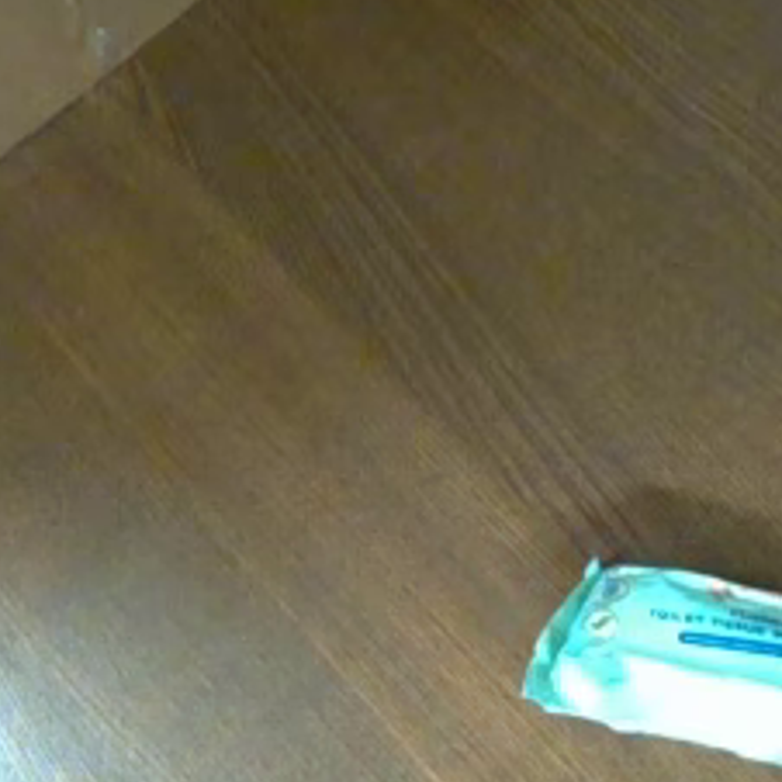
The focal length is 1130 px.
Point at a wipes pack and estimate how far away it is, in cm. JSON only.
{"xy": [707, 666], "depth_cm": 38.8}
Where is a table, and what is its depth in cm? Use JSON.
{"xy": [160, 313], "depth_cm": 50.5}
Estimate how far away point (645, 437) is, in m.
0.466
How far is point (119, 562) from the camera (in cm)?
47.3
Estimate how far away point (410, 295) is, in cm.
49.5
